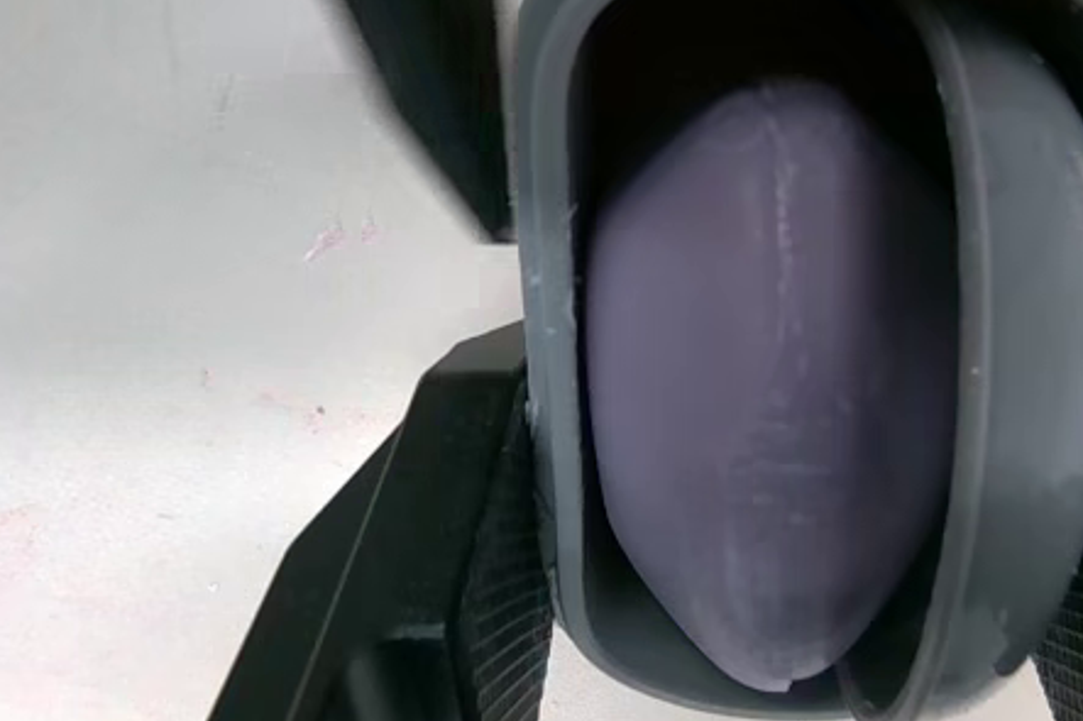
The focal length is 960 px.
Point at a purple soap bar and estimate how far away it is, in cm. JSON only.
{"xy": [768, 316], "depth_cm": 5.8}
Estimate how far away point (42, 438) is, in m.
0.143
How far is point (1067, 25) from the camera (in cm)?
6.5
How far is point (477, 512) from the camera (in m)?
0.061
